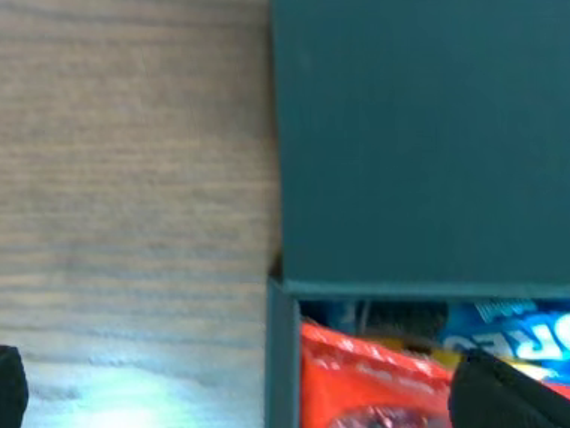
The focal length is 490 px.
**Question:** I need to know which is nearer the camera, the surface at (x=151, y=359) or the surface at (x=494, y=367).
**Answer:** the surface at (x=494, y=367)

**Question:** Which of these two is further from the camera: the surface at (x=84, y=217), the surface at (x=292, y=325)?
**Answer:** the surface at (x=84, y=217)

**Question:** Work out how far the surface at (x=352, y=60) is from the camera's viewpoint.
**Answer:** 24.8 centimetres

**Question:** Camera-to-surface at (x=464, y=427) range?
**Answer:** 9.5 centimetres

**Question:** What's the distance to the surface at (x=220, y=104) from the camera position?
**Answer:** 26.8 centimetres

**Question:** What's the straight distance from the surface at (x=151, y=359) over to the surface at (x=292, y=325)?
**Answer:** 10.6 centimetres

